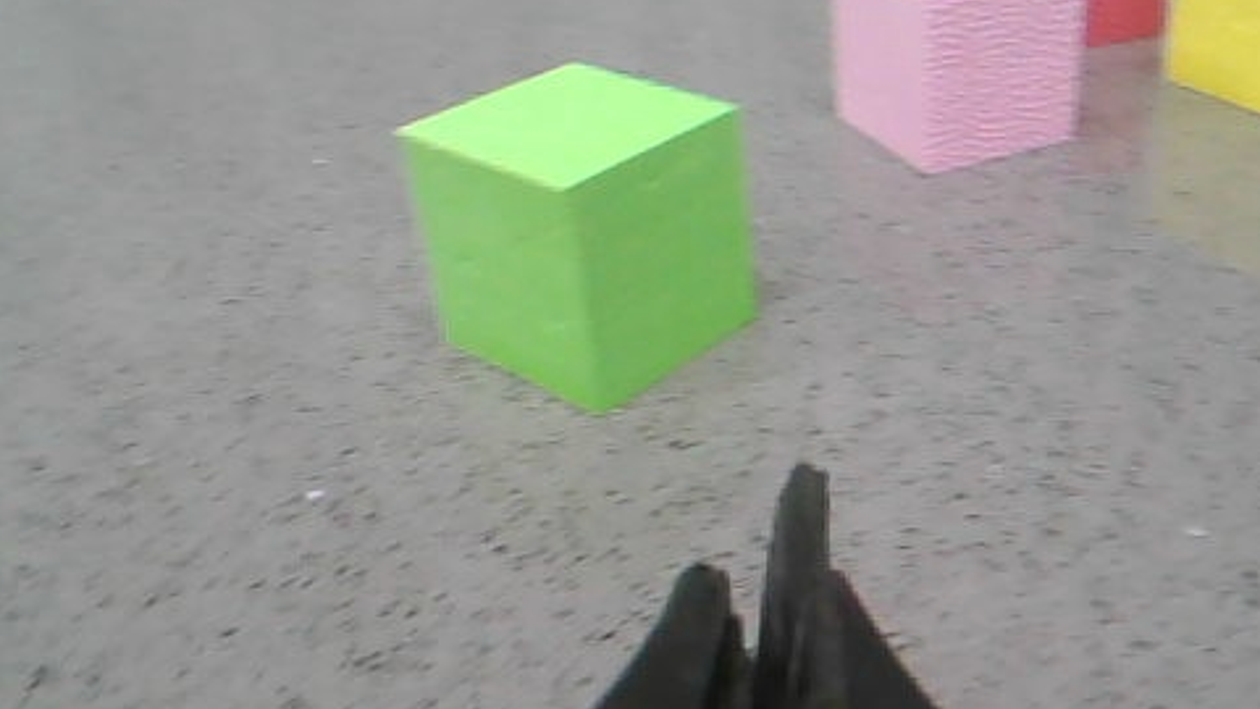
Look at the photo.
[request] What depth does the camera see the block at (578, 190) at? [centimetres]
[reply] 28.6 cm
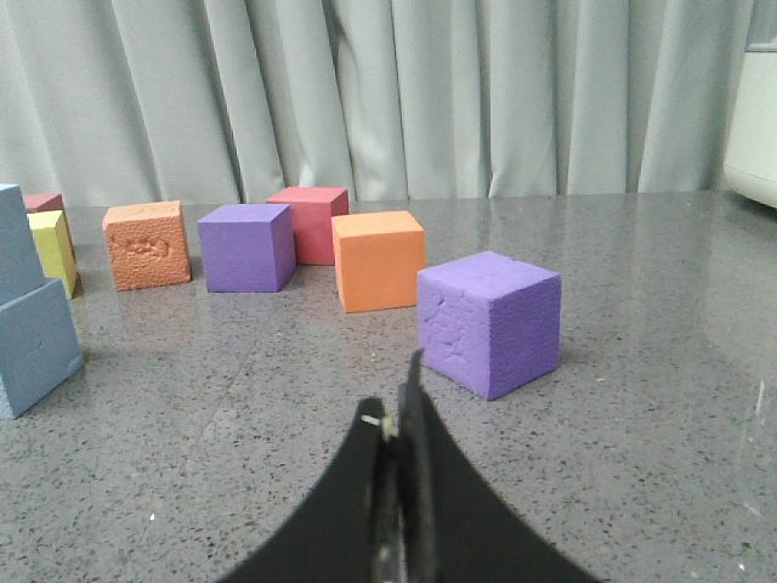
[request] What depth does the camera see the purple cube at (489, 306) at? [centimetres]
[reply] 30.0 cm
